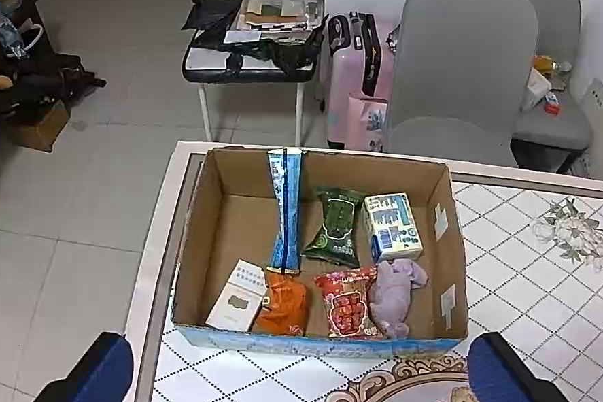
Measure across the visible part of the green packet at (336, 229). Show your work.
True size ≈ 10.5 cm
Edge pixels: (330, 261), (345, 189)
Apparent size = √((345 - 330)² + (261 - 189)²) = 74 px
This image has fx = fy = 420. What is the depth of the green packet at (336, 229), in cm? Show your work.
Depth = focal length · true size / apparent size = 420 · 10.5 / 74 = 59.6 cm
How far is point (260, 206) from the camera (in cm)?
62.2
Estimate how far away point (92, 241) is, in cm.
137.5
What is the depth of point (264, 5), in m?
1.34
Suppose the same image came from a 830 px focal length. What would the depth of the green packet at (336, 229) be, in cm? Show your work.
Depth = focal length · true size / apparent size = 830 · 10.5 / 74 = 117.8 cm
